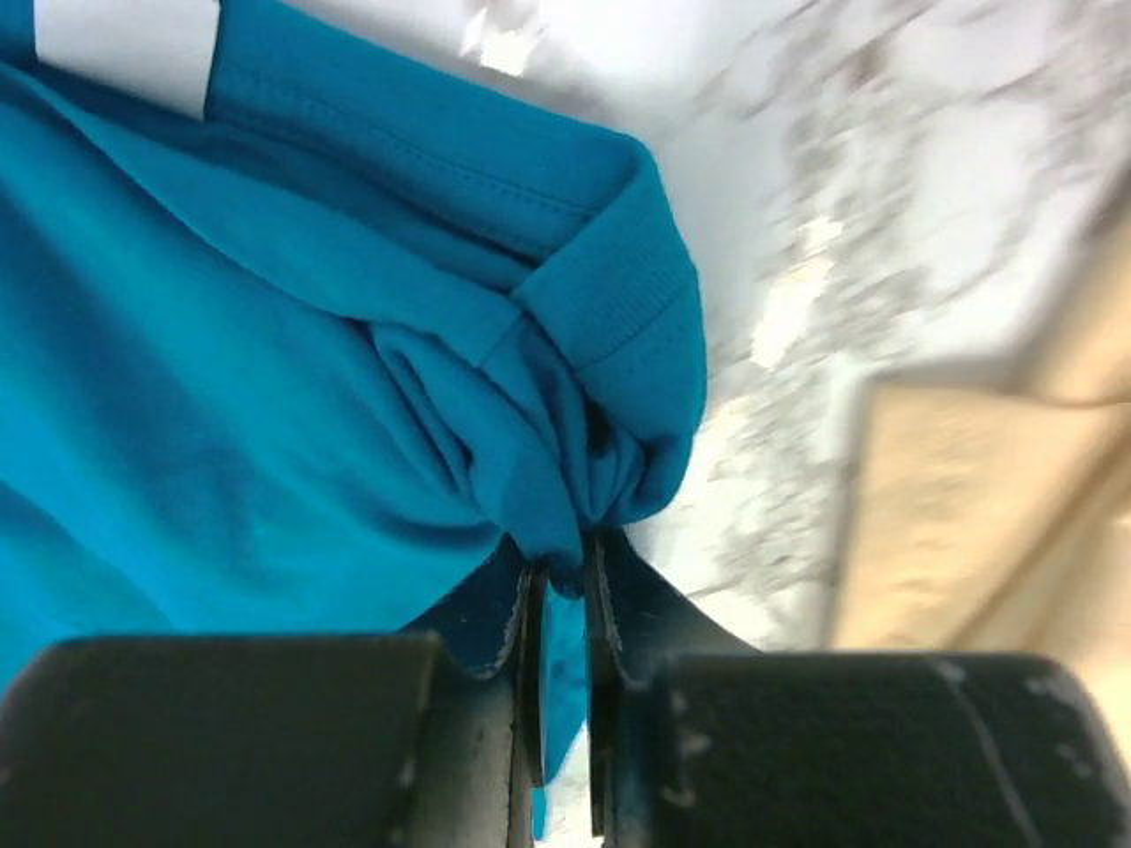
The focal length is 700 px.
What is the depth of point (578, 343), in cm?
12.4
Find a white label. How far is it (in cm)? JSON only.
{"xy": [147, 48], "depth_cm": 11.7}
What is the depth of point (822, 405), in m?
0.14
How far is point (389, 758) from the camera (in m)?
0.03
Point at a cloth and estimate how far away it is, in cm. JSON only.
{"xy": [359, 325], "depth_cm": 13.2}
